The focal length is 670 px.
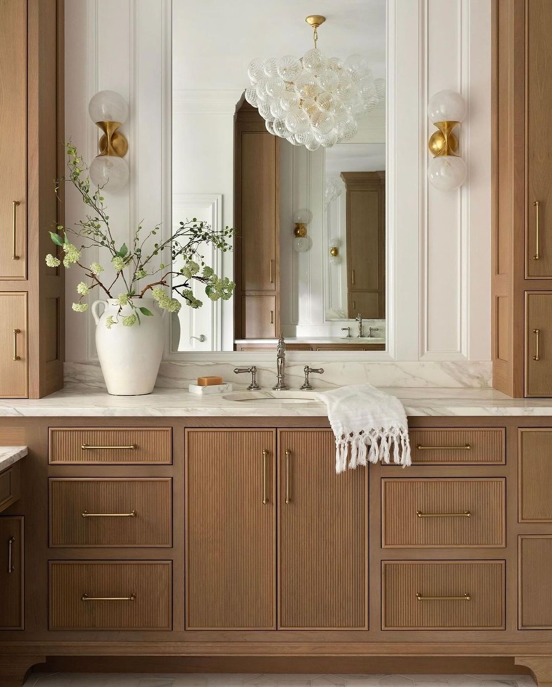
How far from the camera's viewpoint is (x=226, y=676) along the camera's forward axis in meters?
2.32

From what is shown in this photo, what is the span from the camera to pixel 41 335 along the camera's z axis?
2438 mm

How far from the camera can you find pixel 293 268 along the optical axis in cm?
276

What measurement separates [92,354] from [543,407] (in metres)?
1.73

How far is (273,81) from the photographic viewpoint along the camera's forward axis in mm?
2668

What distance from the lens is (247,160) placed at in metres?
2.72

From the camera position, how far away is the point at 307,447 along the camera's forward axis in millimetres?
2217

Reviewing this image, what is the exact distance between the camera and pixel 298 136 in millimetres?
2725

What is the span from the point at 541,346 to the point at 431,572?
2.92ft

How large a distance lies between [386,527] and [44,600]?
1.16m

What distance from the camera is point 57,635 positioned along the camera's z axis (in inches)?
87.9

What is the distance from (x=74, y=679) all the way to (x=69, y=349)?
1.23 metres

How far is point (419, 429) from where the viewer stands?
221cm

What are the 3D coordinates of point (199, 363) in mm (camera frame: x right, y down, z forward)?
(-315, 82, 2754)

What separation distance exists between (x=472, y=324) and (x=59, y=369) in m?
1.67

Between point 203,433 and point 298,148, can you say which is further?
point 298,148

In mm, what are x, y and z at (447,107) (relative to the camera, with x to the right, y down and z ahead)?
(666, -915, 2594)

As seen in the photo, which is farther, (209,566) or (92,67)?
(92,67)

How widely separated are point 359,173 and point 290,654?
183cm

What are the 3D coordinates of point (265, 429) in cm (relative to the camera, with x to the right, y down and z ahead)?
(-3, 28, 221)

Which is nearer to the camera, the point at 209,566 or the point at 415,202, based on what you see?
the point at 209,566
